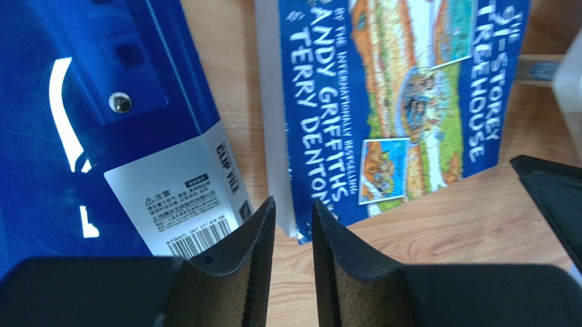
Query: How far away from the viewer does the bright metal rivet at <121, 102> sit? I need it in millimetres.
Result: 113 millimetres, roughly.
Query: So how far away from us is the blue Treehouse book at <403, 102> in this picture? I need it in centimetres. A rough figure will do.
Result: I'd say 17 centimetres.
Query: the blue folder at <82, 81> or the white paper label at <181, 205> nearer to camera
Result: The blue folder is the nearer one.
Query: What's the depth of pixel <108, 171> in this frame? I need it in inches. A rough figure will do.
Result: Roughly 5 inches.
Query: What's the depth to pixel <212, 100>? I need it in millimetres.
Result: It's 136 millimetres away.
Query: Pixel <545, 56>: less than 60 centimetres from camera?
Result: Yes
